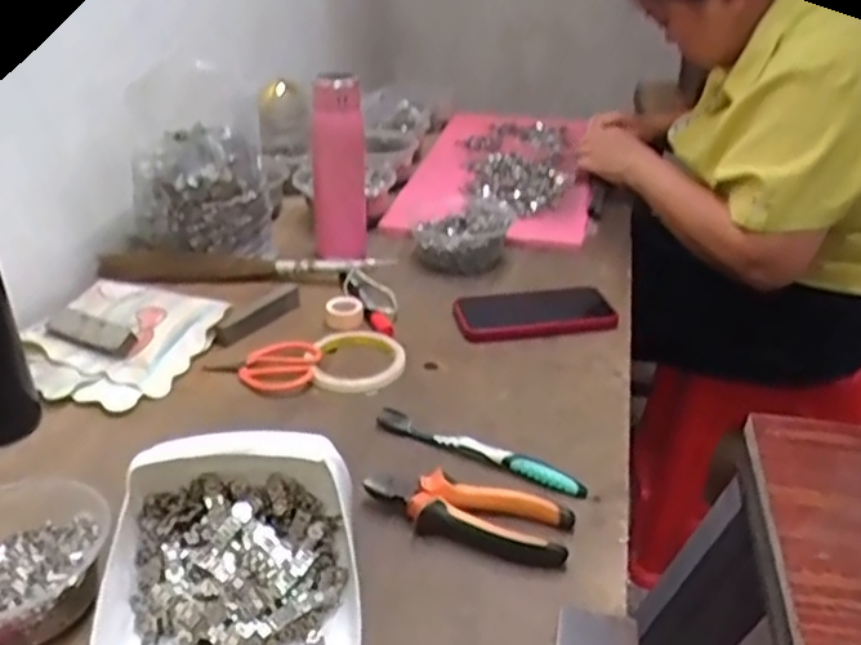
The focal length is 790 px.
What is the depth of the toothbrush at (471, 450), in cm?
64.7
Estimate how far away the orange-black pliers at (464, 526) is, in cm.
57.8
